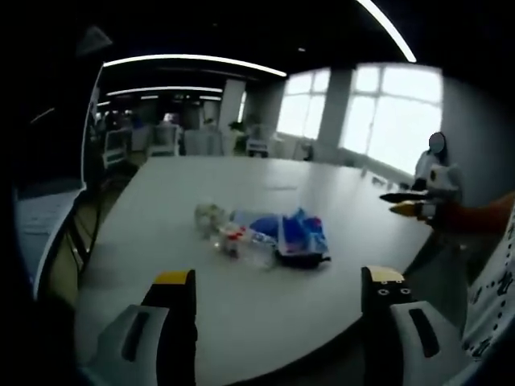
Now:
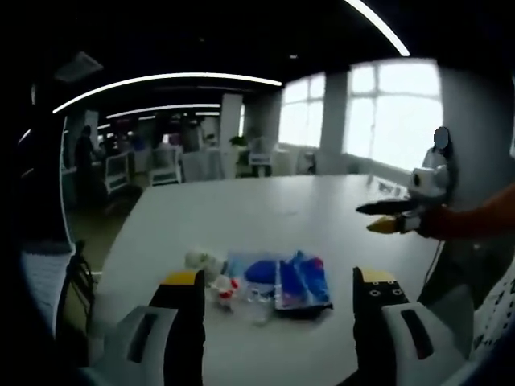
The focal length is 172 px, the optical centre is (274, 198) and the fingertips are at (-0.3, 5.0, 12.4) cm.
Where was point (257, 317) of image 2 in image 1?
[261, 263]
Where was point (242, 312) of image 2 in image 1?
[247, 257]
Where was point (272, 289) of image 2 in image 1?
[275, 238]
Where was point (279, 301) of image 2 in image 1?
[283, 247]
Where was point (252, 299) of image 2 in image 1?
[258, 242]
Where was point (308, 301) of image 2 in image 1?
[309, 248]
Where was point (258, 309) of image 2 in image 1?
[262, 255]
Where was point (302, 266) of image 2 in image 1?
[303, 222]
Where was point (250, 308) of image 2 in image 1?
[255, 254]
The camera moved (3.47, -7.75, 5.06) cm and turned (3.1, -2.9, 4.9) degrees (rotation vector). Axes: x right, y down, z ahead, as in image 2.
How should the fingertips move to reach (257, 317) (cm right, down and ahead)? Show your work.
In image 1: (261, 263)
Lens distortion: too large to triangulate
Depth by eye ≈ 26.7 cm
Right of the camera ≈ -3.2 cm
Down from the camera ≈ 22.6 cm
From the fingertips = (right, down, depth) − fingertips = (-3.2, 22.6, 26.7) − (-0.3, 5.0, 12.4) = (-2.9, 17.6, 14.3) cm
Between the fingers? no
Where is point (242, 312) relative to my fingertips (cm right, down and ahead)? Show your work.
In image 1: (247, 257)
Lens distortion: too large to triangulate
Depth by eye ≈ 26.4 cm
Right of the camera ≈ -5.9 cm
Down from the camera ≈ 21.3 cm
From the fingertips = (right, down, depth) − fingertips = (-5.9, 21.3, 26.4) − (-0.3, 5.0, 12.4) = (-5.6, 16.3, 14.0) cm
Between the fingers? no
